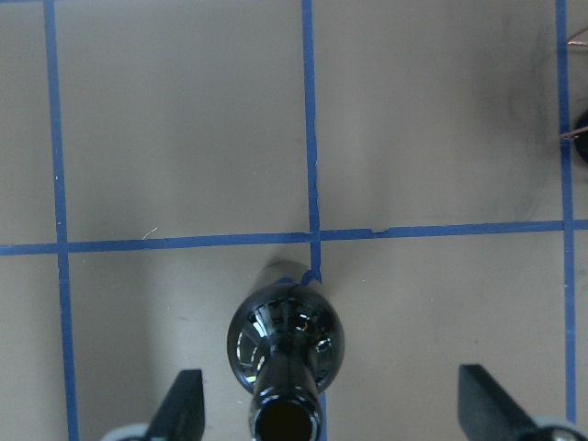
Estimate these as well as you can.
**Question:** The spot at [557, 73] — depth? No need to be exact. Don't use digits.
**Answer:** four hundred seven millimetres

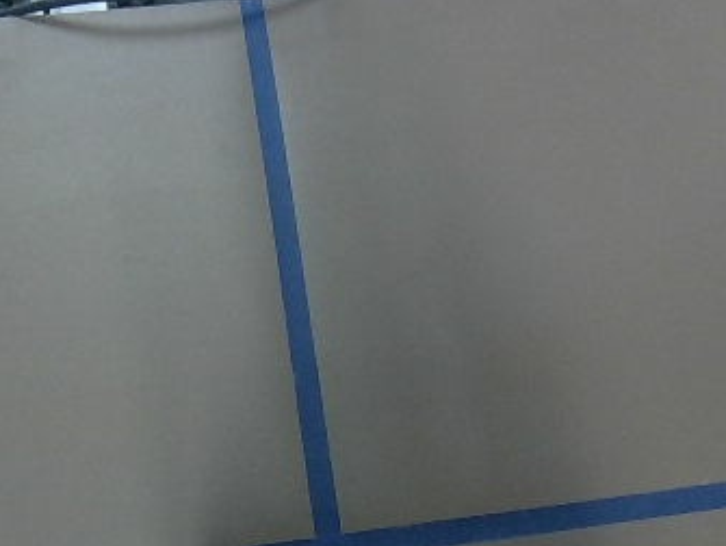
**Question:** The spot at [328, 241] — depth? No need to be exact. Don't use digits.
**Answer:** four hundred nine millimetres

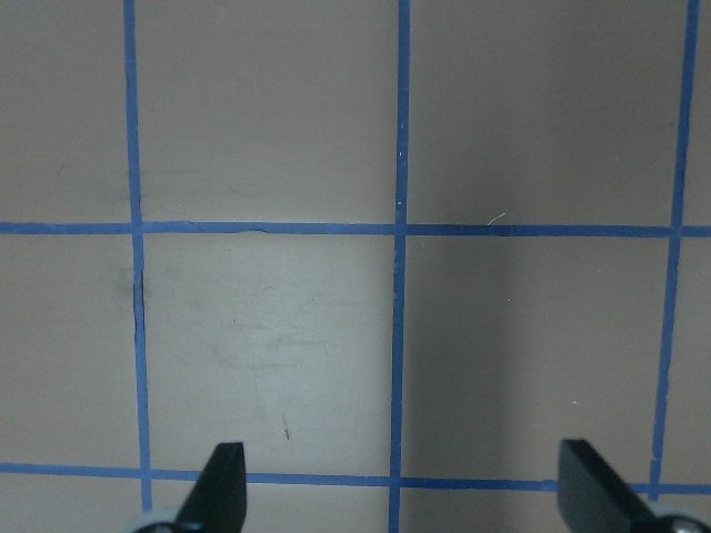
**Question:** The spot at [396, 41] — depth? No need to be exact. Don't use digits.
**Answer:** four hundred forty-four millimetres

